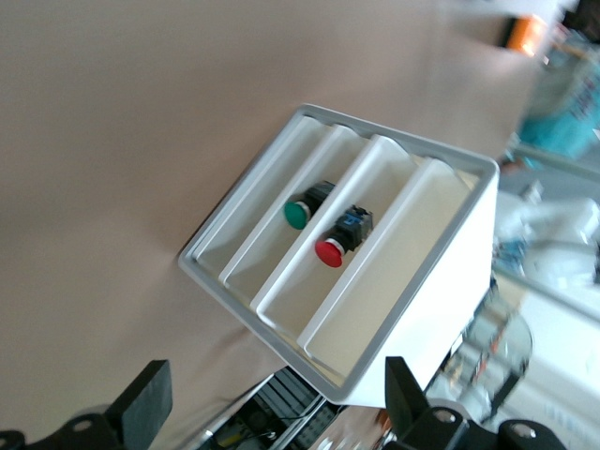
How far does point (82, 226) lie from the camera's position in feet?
1.25

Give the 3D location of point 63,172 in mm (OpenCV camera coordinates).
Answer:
(-230, -55, 345)

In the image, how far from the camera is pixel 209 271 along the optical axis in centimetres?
45.7

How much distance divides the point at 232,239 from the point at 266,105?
0.19 meters

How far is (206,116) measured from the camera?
1.402 feet

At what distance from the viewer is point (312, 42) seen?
0.49m

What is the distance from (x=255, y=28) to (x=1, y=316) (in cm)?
41.0

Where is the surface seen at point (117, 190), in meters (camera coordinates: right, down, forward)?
(-0.200, -0.041, 0.390)

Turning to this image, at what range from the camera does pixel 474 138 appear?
109.5 centimetres

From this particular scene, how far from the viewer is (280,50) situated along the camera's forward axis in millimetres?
458

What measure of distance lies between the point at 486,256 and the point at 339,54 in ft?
1.16

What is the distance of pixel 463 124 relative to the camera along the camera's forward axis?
3.235ft

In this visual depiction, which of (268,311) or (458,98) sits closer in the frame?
(268,311)

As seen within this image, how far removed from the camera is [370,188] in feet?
1.48

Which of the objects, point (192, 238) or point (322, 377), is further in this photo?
point (192, 238)

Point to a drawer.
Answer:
[398, 251]

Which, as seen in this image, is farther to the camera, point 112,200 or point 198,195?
point 198,195

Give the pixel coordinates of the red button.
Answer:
(339, 236)

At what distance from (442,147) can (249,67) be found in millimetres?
246
